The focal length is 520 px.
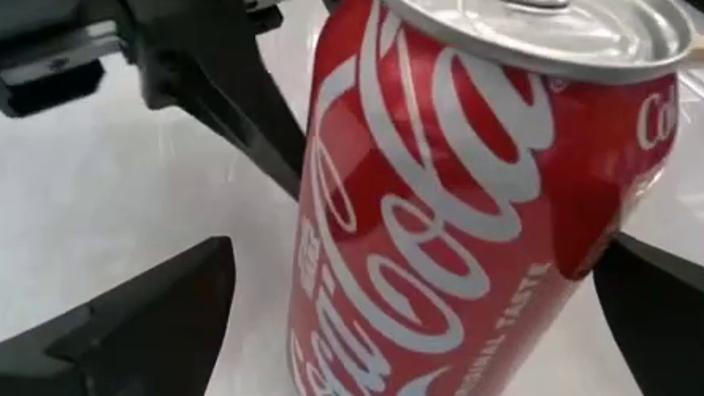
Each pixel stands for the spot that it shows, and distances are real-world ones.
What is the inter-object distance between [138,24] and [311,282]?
7.9cm

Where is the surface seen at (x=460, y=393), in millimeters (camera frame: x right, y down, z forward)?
(23, 42, 111)

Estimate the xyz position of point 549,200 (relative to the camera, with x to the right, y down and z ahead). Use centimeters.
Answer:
(2.9, 0.0, 7.6)

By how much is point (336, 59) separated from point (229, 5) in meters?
0.07

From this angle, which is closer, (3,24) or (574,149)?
(574,149)

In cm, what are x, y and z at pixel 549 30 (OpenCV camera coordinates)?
(2.9, -2.5, 7.5)

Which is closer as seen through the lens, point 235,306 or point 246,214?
point 235,306

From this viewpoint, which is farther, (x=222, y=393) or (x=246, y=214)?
(x=246, y=214)

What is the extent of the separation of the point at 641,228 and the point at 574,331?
0.08 metres

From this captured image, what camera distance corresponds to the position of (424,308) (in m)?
0.09

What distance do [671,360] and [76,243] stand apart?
180mm

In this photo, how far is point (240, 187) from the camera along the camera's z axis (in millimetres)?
214

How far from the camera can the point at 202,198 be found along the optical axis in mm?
207

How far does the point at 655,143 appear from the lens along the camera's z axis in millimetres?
77

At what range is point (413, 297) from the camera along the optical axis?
0.303 feet

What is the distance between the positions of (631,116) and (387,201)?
3.9 cm

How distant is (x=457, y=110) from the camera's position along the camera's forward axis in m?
0.07

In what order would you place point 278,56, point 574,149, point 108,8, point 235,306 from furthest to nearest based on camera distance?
point 278,56 > point 235,306 > point 108,8 > point 574,149

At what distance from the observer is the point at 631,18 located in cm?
8.2

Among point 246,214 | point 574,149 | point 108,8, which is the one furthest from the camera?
point 246,214

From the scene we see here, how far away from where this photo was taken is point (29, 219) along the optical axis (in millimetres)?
189

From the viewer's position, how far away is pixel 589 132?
0.07m

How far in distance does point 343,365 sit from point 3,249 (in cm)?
13.4
